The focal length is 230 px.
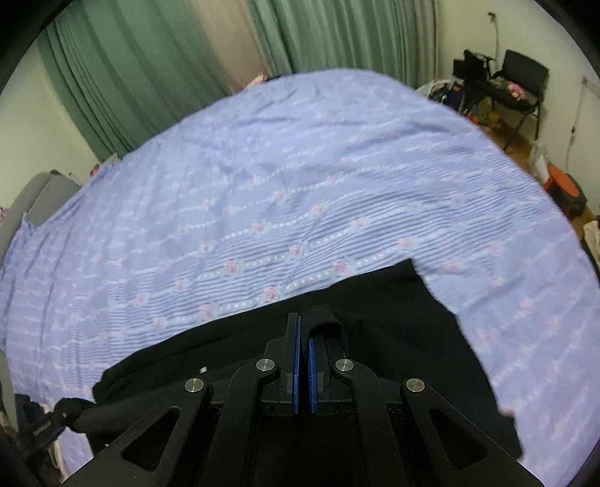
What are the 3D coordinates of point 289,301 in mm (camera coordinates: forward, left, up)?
(238, 14, -48)

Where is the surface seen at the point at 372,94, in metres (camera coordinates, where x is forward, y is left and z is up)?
(0.563, -0.215, 0.495)

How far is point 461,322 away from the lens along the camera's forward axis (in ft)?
0.648

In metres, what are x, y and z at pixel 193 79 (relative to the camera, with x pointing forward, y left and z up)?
(1.249, 0.849, 1.360)

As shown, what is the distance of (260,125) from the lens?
526 mm

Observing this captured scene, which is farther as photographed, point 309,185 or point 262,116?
point 262,116

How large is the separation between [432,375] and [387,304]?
8.7 cm

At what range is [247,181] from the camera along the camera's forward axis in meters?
0.382

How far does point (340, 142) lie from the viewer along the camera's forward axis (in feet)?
1.319

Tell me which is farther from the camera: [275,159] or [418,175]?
[275,159]

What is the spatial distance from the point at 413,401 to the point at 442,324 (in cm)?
17.5

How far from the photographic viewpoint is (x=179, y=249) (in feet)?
1.078

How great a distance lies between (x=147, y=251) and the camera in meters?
0.345

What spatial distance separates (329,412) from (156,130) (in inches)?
86.80

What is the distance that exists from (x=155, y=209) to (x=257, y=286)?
0.321m

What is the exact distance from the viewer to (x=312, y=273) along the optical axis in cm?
26.4

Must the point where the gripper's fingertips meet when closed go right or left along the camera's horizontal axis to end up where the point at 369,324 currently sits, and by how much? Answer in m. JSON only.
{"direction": "right", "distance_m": 0.062}

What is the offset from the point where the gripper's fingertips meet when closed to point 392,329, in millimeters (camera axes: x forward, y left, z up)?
(73, -84, -34)

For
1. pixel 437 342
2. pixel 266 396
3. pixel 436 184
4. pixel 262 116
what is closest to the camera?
pixel 266 396

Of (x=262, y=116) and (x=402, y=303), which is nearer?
(x=402, y=303)

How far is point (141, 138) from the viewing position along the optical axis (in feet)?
4.785

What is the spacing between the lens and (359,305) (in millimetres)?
224

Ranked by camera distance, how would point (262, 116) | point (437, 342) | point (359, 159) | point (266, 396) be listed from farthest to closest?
1. point (262, 116)
2. point (359, 159)
3. point (437, 342)
4. point (266, 396)

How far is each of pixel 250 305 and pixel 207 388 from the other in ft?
0.647

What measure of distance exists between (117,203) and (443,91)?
2.183 meters

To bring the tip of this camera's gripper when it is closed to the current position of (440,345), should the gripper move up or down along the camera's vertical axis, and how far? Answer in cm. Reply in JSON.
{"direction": "down", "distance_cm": 4.9}

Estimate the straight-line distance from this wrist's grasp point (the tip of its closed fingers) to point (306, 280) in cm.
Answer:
13.3
